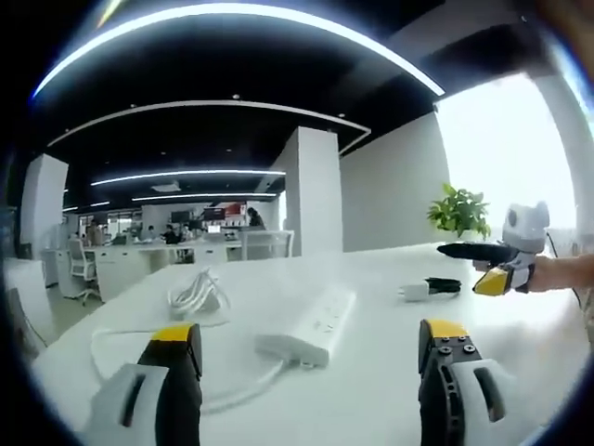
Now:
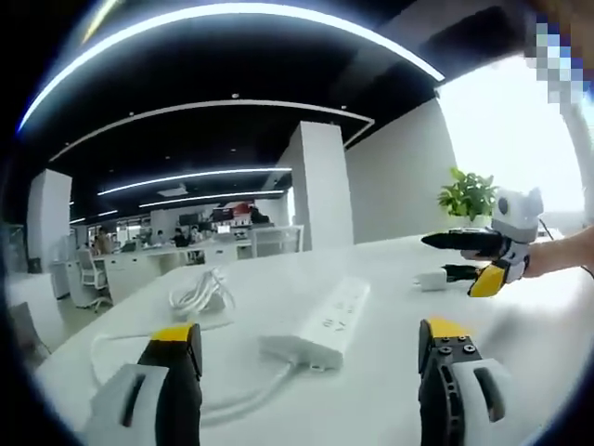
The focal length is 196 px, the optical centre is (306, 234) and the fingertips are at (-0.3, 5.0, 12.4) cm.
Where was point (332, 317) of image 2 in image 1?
[321, 319]
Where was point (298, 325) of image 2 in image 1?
[290, 326]
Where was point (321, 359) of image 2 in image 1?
[311, 357]
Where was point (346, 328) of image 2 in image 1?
[334, 330]
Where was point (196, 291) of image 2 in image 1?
[192, 291]
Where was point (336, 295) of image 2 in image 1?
[324, 299]
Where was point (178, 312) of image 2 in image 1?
[175, 311]
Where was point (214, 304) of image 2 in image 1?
[210, 304]
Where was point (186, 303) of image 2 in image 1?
[182, 302]
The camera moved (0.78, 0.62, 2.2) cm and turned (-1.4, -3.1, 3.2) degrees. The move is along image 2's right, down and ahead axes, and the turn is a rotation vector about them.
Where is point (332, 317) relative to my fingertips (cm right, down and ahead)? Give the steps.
In image 1: (321, 319)
Lens distortion: small
With the camera's turn undone = (321, 319) rotated by (1.4, 3.1, -3.2) degrees = (336, 313)
Shift in x = 336 - 332 = 4 px, too small to triangulate
Estimated depth ≈ 20.8 cm
Right of the camera ≈ 2.9 cm
Down from the camera ≈ 9.4 cm
Offset = (right, down, depth) - fingertips = (2.9, 9.4, 20.8) - (-0.3, 5.0, 12.4) = (3.2, 4.4, 8.4) cm
Between the fingers? no
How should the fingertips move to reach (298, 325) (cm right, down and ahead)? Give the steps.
In image 1: (290, 326)
Lens distortion: small
With the camera's turn undone = (290, 326) rotated by (1.4, 3.1, -3.2) degrees = (306, 320)
Shift in x = 306 - 298 = 8 px, too small to triangulate
Estimated depth ≈ 19.1 cm
Right of the camera ≈ -0.9 cm
Down from the camera ≈ 9.6 cm
Offset = (right, down, depth) - fingertips = (-0.9, 9.6, 19.1) - (-0.3, 5.0, 12.4) = (-0.6, 4.6, 6.7) cm
Between the fingers? no
